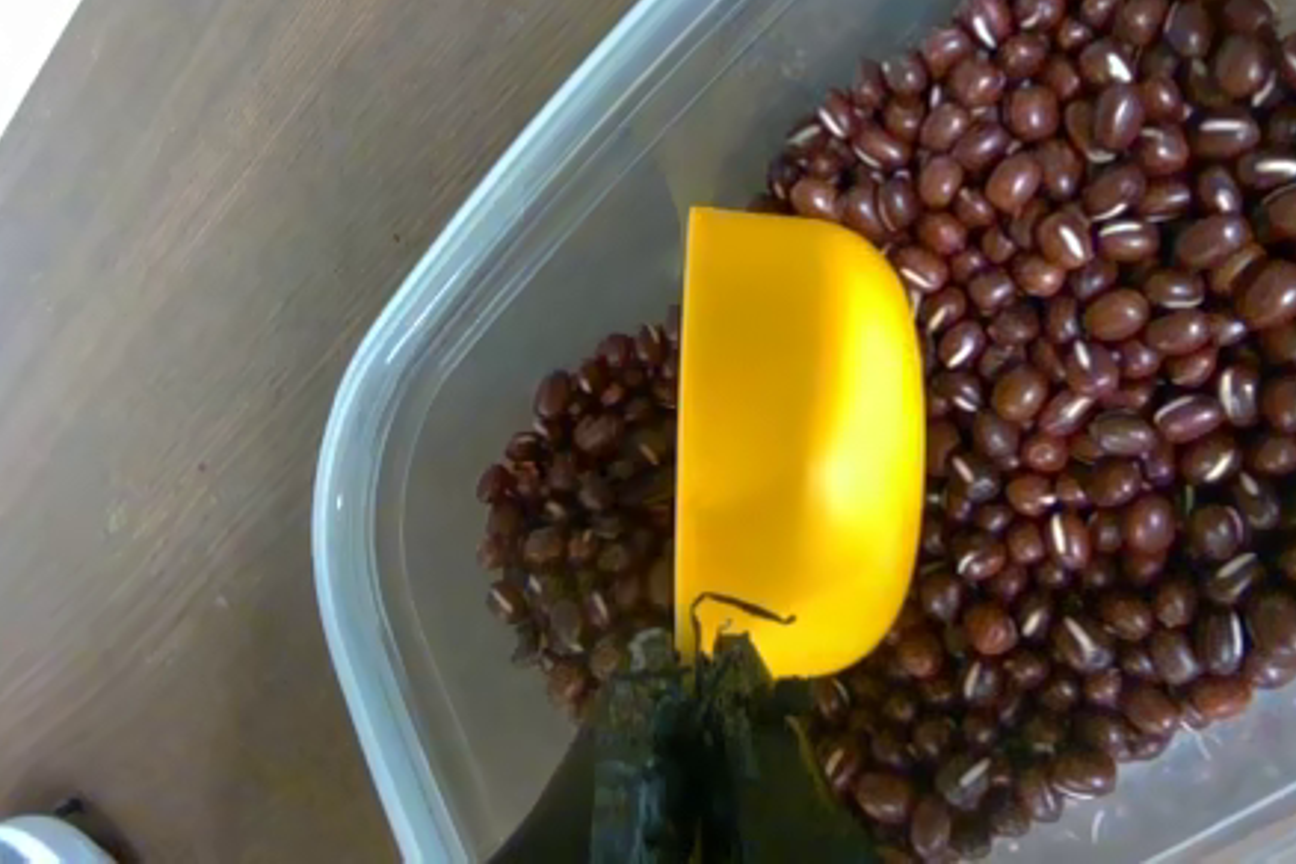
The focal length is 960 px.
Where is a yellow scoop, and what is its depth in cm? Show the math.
Position in the image: (803, 371)
Edges: (678, 440), (920, 446)
Span in the image = sqrt((920 - 678)^2 + (446 - 440)^2) = 242 px
Real span ≈ 2.8 cm
Distance = focal length * real span / span in the image = 960 * 2.8 / 242 = 11.1 cm
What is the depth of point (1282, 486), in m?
0.11
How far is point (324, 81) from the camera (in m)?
0.28
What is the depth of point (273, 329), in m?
0.28
